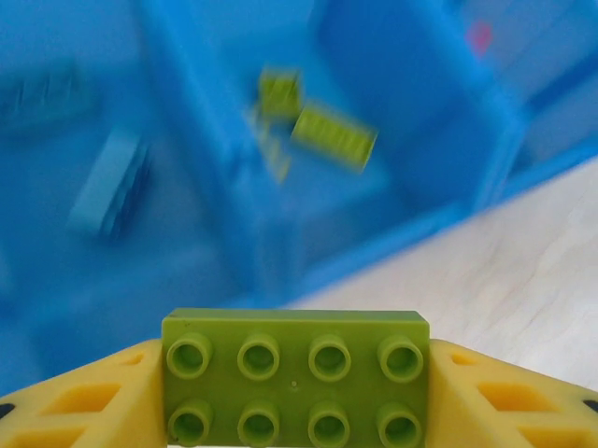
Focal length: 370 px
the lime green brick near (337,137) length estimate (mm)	64
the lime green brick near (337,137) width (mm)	32
